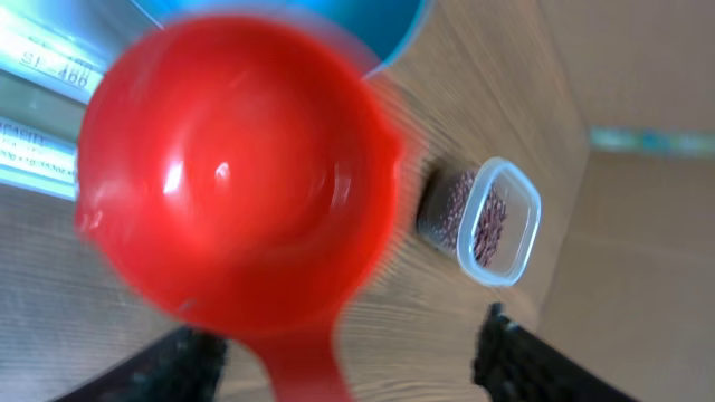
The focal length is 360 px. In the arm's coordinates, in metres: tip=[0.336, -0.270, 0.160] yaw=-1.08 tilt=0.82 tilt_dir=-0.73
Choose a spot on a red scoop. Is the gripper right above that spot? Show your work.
Red scoop: pixel (236, 168)
Spot straight below the gripper: (154, 218)
Gap right in the image ≈ -0.019 m, ignoring height (the point only appears right of the landing spot because of the viewpoint)
Gap up in the image ≈ 0.042 m
Image right, in the arm's axes = (cos(yaw), sin(yaw)) = (cos(-1.08), sin(-1.08)) = (0.471, -0.882)
Image up, in the arm's axes = (-sin(yaw), cos(yaw)) = (0.882, 0.471)
Move = gap right × image right + gap up × image up = -0.019 × (0.471, -0.882) + 0.042 × (0.882, 0.471) = (0.028, 0.037) m
Goal = tip + move = (0.336, -0.270) + (0.028, 0.037) = (0.364, -0.233) m
Length of the move = √(0.028² + 0.037²) = 0.046 m
Lined up (within 0.02 m)? 0.046 ≥ 0.02, so no
